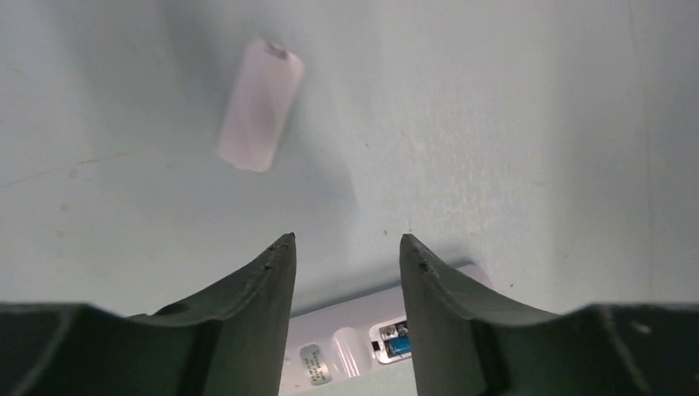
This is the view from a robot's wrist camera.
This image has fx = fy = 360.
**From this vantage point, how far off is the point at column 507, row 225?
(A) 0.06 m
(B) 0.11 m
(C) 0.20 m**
C

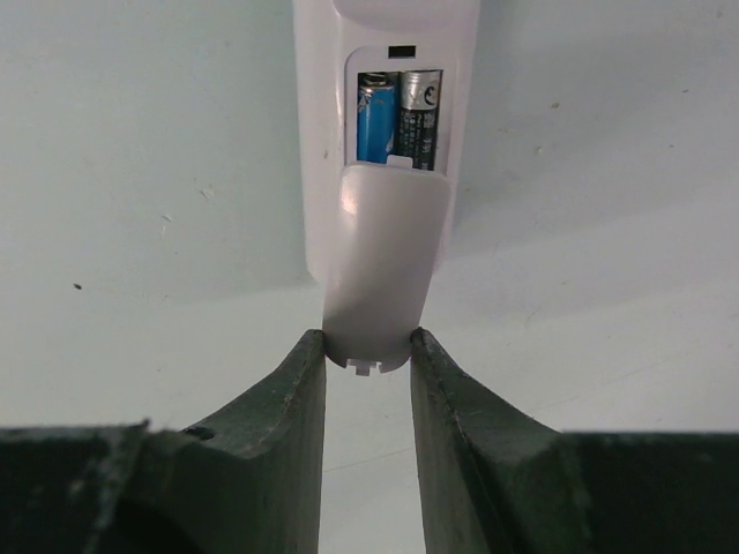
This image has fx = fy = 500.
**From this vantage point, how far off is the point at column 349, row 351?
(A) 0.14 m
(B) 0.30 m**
A

